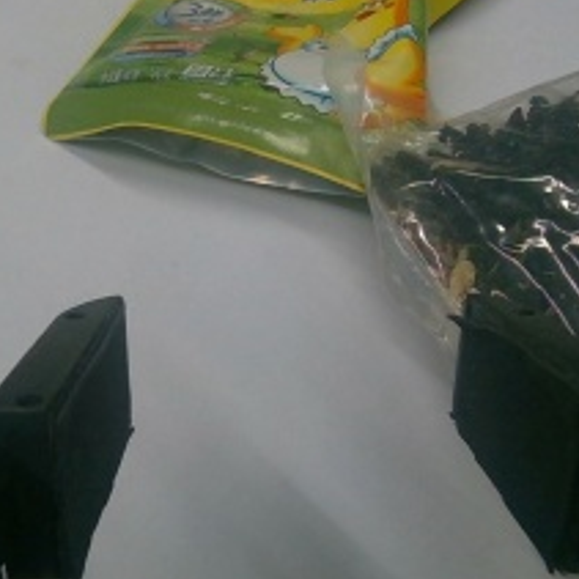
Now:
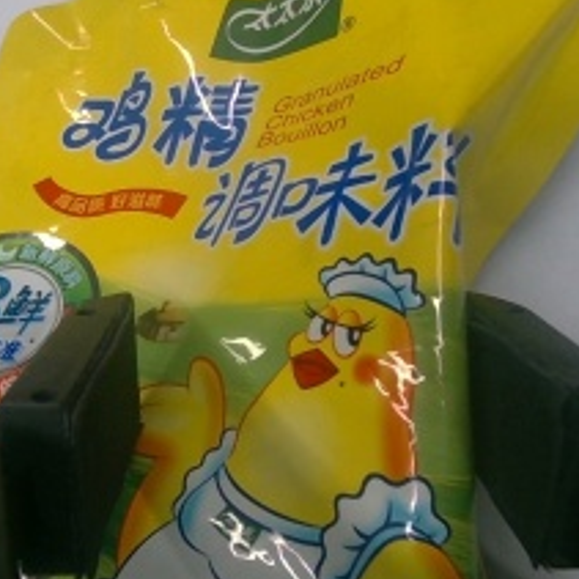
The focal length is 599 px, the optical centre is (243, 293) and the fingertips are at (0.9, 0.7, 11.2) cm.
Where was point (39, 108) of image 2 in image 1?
out of view
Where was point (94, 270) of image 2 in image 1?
[248, 6]
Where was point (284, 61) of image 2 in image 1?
out of view
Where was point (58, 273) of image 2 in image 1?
[228, 5]
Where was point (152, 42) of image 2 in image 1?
out of view
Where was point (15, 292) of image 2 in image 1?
[205, 8]
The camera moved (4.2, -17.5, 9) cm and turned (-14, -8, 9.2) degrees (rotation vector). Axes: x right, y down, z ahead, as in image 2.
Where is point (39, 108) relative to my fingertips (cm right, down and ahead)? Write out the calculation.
In image 1: out of view, so can't triangulate
Estimated depth ≈ 14.8 cm
Right of the camera = (x - centre x) * depth / focal length = (39 - 243) * 14.8 / 599 = -5.0 cm
Down from the camera = (y - centre y) * depth / focal length = (108 - 293) * 14.8 / 599 = -4.6 cm
Offset = (right, down, depth) - fingertips = (-5.0, -4.6, 14.8) - (0.9, 0.7, 11.2) = (-5.9, -5.3, 3.6) cm
Is that point where the fingertips would close? no
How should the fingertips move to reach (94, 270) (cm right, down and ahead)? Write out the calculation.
In image 1: (248, 6)
Lens distortion: small
With the camera's turn undone = (248, 6) rotated by (14, 8, -9.2) degrees = (273, -208)
Parallax in y = -208 - 270 = -478 px
Pixels from centre = -208 - 293 = -501 px
Depth = (focal length * move down - pixels from centre * move ahead) / parallax = (599 * (-17.5) - (-501) * 9) / (-478) = (-10482.5 - (-4509)) / (-478) = -5973.5 / (-478) = 12.5 cm
Right of the camera = (x - centre x) * depth / focal length = (94 - 243) * 12.5 / 599 = -3.1 cm
Down from the camera = (y - centre y) * depth / focal length = (270 - 293) * 12.5 / 599 = -0.5 cm
Offset = (right, down, depth) - fingertips = (-3.1, -0.5, 12.5) - (0.9, 0.7, 11.2) = (-4.0, -1.2, 1.3) cm
Is that point where the fingertips would close? no
